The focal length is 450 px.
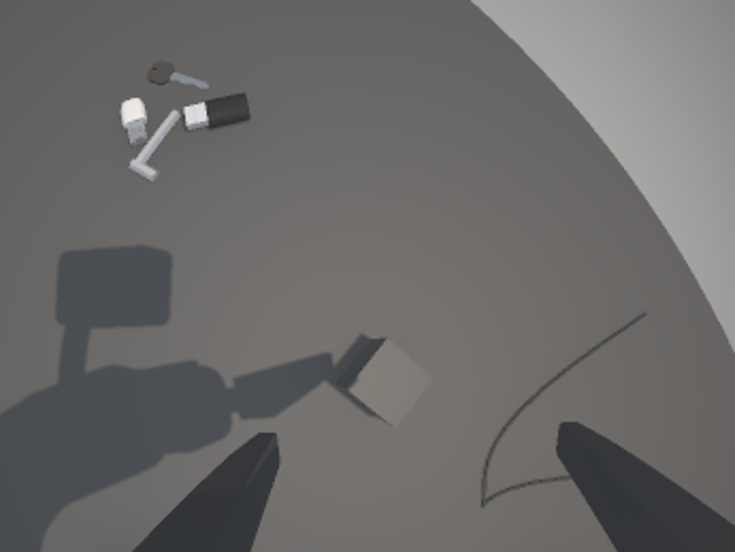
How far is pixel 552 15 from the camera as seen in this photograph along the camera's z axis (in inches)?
61.25

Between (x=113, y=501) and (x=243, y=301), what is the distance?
16.0cm

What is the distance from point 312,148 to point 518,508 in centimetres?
30.6

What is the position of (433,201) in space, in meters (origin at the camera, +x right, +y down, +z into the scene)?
(0.046, -0.053, 0.316)

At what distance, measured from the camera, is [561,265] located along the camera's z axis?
1.105 feet

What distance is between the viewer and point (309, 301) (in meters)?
0.285

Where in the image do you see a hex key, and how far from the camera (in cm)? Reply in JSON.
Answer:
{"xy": [152, 145], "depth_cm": 26.8}

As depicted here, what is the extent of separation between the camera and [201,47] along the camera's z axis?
0.292 metres

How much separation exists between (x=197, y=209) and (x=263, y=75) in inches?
4.31

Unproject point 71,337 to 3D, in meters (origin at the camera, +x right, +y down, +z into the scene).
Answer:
(-0.190, 0.033, 0.245)

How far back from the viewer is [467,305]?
1.021ft

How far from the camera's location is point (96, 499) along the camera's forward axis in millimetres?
232

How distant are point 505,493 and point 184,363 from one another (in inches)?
9.76

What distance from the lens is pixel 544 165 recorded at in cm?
34.7

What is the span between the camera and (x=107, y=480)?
0.236 m

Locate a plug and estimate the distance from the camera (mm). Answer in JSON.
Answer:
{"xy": [218, 111], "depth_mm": 274}
